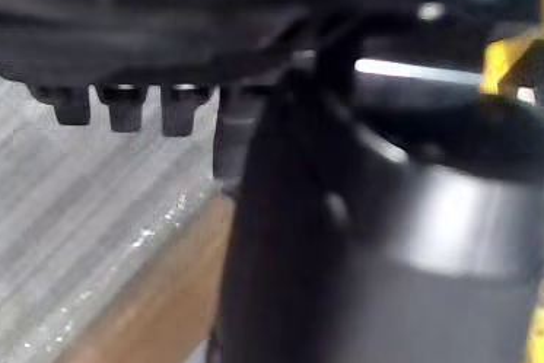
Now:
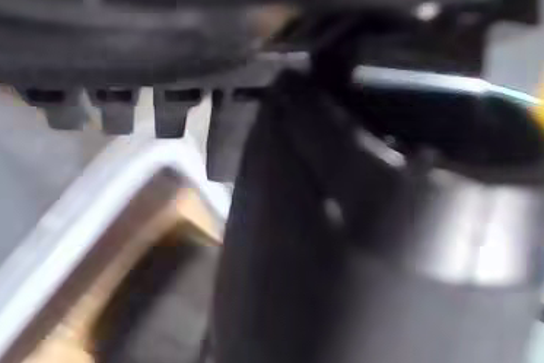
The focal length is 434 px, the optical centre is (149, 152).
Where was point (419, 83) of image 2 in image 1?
moved
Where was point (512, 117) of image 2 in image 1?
on the gripper
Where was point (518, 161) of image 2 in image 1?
on the gripper
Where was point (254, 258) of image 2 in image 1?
on the gripper
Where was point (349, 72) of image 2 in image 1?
on the gripper
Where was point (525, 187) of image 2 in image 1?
on the gripper
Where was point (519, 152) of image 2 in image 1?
on the gripper
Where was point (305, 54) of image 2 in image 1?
on the gripper
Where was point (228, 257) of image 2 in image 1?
on the gripper
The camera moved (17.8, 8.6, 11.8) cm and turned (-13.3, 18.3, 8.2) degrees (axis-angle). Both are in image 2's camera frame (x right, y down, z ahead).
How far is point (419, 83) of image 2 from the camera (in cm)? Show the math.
Match in image 1: it moved, so can't triangulate
Depth by eye ≈ 5.1 cm
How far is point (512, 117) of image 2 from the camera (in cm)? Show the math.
Match in image 1: it moves with the camera, so can't triangulate
Depth by eye ≈ 4.7 cm
